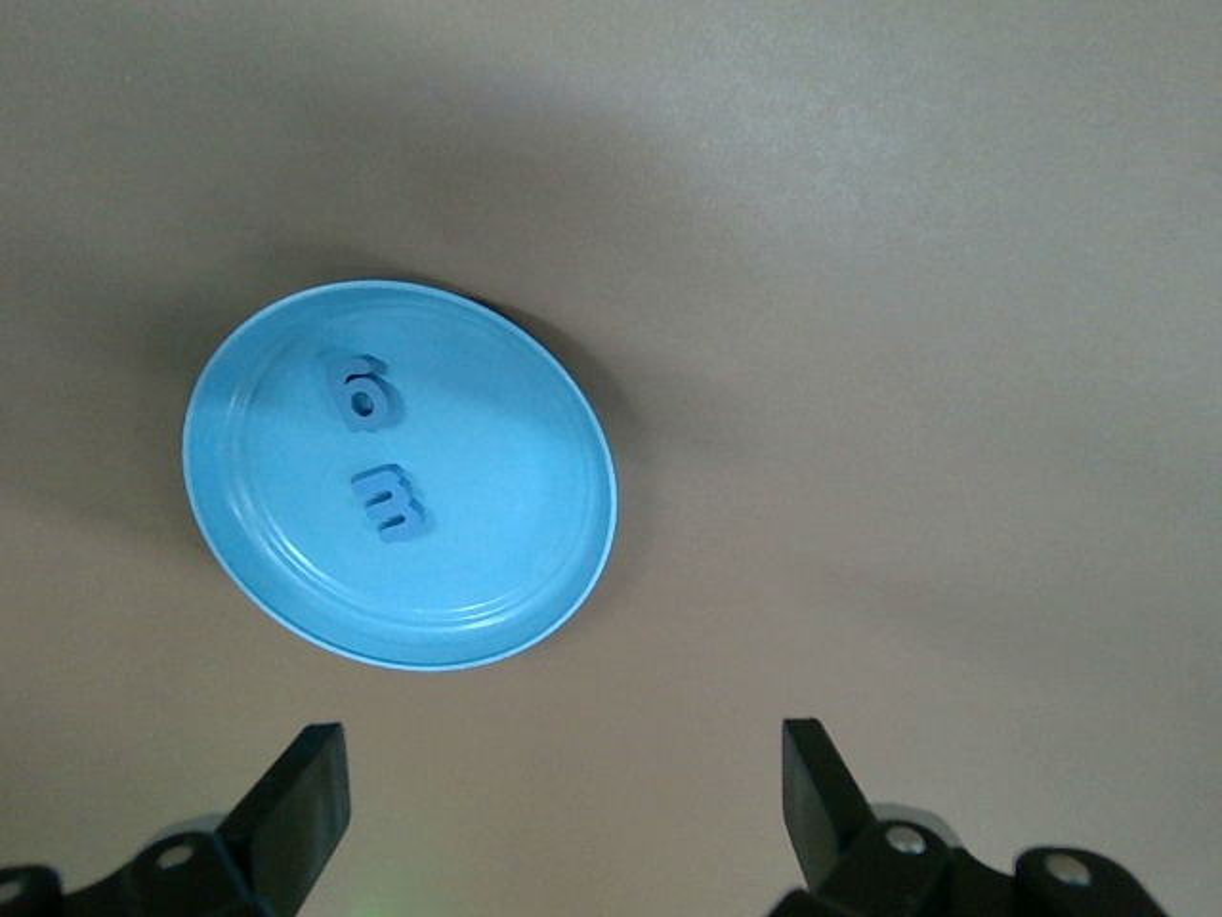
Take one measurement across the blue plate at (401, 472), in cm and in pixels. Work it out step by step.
True size ≈ 19.4 cm
Edge pixels: (189, 405), (609, 545)
Apparent size = √((609 − 189)² + (545 − 405)²) = 443 px
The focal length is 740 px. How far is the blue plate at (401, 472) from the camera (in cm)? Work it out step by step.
Distance from the camera = focal length × true size ÷ apparent size = 740 × 19.4 ÷ 443 = 32.4 cm
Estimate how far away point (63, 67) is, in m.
0.287
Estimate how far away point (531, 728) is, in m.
0.421
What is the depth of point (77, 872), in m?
0.484
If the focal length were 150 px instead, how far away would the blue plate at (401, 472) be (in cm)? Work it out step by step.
Distance from the camera = focal length × true size ÷ apparent size = 150 × 19.4 ÷ 443 = 6.6 cm
